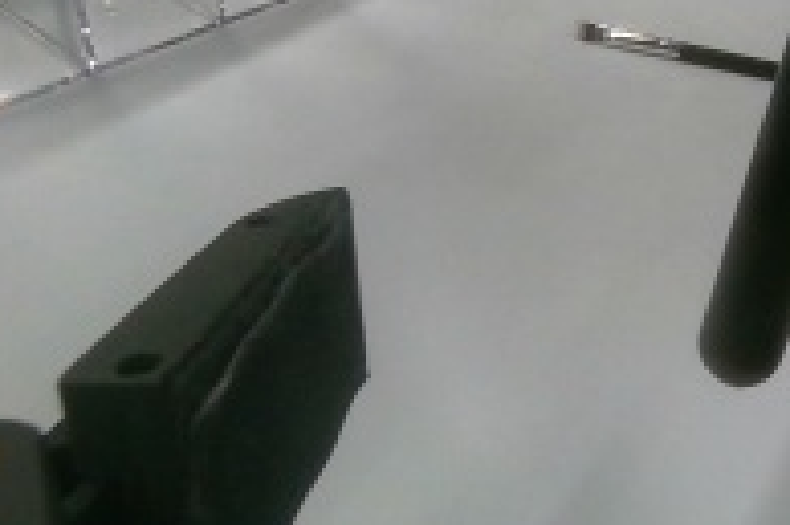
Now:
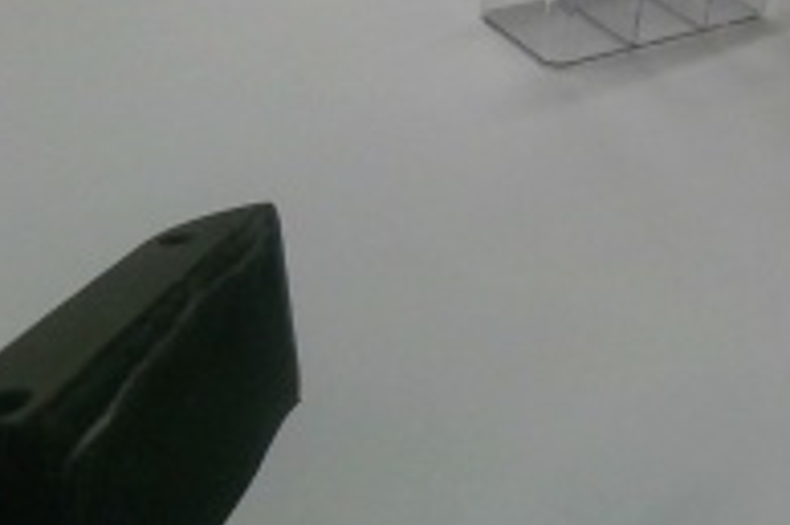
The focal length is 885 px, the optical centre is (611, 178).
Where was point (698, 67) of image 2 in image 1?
[204, 88]
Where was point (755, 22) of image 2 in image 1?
out of view
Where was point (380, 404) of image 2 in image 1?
out of view
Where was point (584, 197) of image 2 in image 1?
out of view
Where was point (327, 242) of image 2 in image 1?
out of view
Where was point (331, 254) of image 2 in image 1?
out of view
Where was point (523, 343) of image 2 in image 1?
out of view
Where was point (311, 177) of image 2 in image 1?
out of view
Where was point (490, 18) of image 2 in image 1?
out of view
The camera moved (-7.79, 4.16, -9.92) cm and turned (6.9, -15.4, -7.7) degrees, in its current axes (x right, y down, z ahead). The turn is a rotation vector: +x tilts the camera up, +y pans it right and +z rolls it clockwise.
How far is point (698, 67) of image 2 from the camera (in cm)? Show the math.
Match in image 1: (204, 88)
Lens distortion: small
With the camera's turn undone = (204, 88) rotated by (-6.9, 15.4, 7.7) degrees = (475, 164)
Disparity in x = 475 - 698 = -223 px
Pixels from centre = 475 - 611 = -136 px
Depth = (focal length * move right - pixels from centre * move ahead) / disparity = (885 * (-7.79) - (-136) * (-9.92)) / (-223) = (-6894.15 - 1349.12) / (-223) = -8243.27 / (-223) = 37.0 cm
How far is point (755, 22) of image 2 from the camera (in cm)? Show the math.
Match in image 1: out of view, so can't triangulate
Estimated depth ~ 41.3 cm
